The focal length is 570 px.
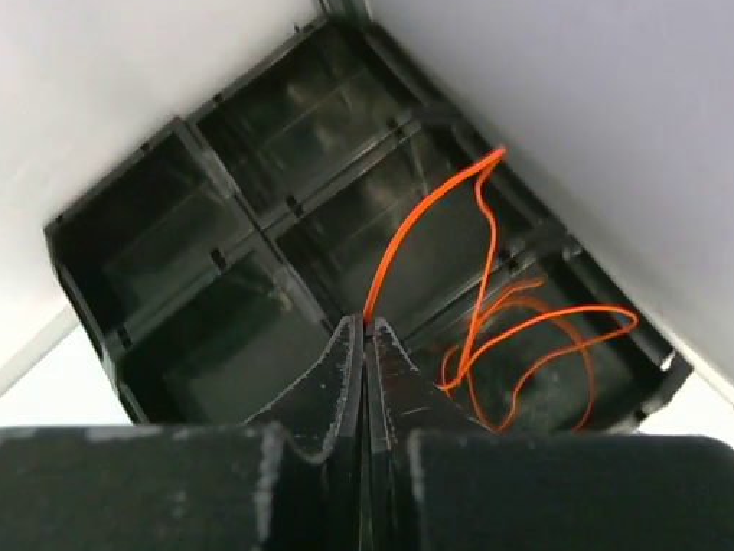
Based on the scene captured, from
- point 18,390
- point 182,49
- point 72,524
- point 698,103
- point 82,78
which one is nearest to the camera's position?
point 72,524

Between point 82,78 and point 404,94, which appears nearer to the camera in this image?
point 82,78

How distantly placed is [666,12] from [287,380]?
345 mm

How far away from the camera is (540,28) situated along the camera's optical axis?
0.912 ft

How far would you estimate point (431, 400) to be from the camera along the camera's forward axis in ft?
0.30

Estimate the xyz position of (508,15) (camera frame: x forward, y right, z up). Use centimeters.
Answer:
(29.2, 7.4, 13.7)

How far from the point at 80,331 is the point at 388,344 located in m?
0.47

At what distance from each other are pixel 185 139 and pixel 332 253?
14.3 cm

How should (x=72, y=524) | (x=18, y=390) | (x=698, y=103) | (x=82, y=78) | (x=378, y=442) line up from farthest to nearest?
(x=18, y=390) > (x=82, y=78) > (x=698, y=103) > (x=378, y=442) > (x=72, y=524)

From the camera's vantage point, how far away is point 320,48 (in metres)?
0.45

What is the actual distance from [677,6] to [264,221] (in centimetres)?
27.7

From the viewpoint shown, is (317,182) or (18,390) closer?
(317,182)

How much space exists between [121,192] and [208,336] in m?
0.13

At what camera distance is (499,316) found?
0.40m

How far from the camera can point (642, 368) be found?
36.2 cm

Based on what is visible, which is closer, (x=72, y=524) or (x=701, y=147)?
(x=72, y=524)

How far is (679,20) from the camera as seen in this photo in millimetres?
203

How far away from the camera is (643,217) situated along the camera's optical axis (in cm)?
32.9

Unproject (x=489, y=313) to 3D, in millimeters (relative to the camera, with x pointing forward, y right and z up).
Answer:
(386, 84, -26)

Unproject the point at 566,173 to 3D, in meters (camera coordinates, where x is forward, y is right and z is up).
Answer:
(0.372, 0.132, 0.068)

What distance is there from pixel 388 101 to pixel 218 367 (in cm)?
25.5

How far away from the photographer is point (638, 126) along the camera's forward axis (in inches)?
10.67

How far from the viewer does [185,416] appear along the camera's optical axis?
457 millimetres
